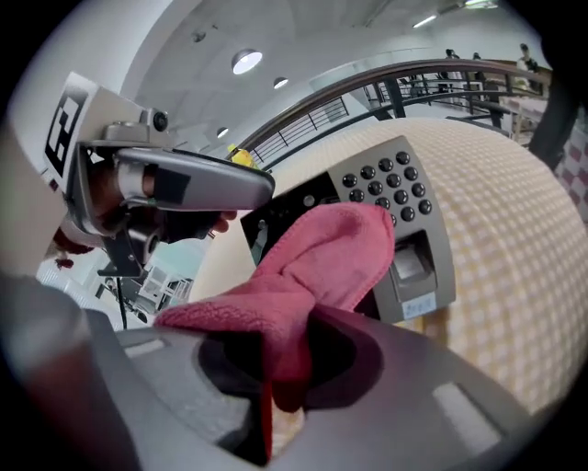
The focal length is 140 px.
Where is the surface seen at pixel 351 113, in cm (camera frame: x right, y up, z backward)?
(227.0, 484.9, -430.8)

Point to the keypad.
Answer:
[414, 216]

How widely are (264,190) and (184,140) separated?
5313 millimetres

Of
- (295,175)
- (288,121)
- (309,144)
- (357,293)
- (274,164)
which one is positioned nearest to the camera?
(357,293)

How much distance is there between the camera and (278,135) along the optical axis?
19.630ft

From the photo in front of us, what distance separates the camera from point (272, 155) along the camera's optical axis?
22.250 ft

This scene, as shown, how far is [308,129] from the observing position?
5.746 metres

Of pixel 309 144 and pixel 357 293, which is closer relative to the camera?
pixel 357 293

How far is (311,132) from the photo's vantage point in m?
5.743

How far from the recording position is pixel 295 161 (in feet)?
2.037

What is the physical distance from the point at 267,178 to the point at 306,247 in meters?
0.064

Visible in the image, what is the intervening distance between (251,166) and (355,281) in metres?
0.503

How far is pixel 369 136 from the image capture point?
0.374 metres

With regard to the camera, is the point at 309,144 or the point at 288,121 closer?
the point at 288,121

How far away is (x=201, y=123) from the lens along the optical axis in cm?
358.3

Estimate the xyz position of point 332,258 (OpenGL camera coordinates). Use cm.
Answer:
(2.0, -1.3, -7.3)

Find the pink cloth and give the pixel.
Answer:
(322, 261)

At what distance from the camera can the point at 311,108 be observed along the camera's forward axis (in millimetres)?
629

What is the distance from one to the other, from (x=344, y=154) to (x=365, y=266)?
16.27 inches
